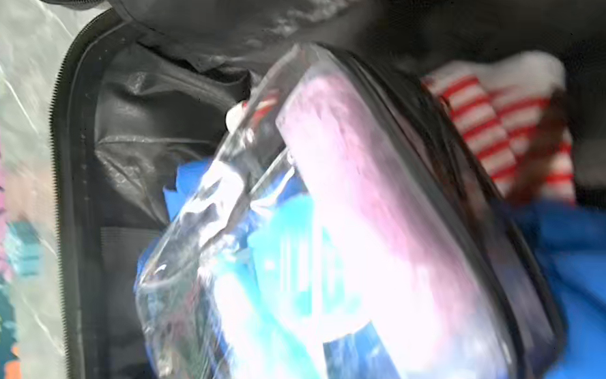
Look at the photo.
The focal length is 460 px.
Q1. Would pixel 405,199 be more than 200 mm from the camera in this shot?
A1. no

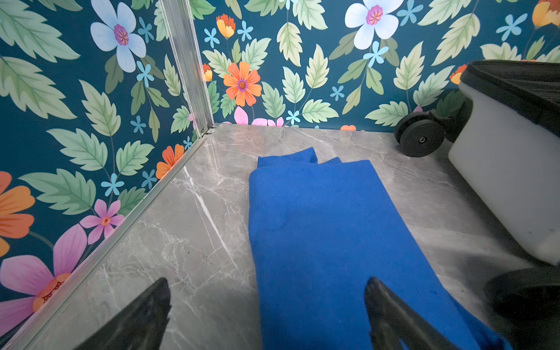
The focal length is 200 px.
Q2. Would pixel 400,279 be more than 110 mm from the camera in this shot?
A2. yes

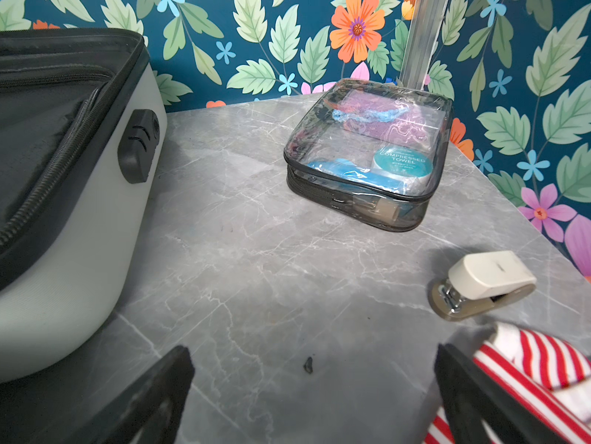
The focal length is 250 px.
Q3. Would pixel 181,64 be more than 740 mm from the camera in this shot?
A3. no

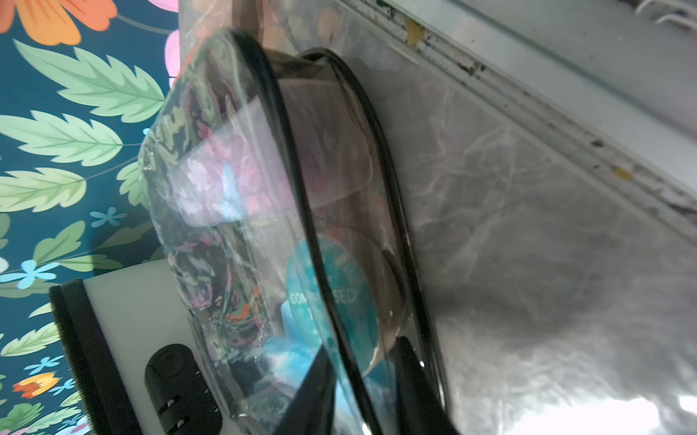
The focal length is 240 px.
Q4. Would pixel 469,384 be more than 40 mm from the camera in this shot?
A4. yes

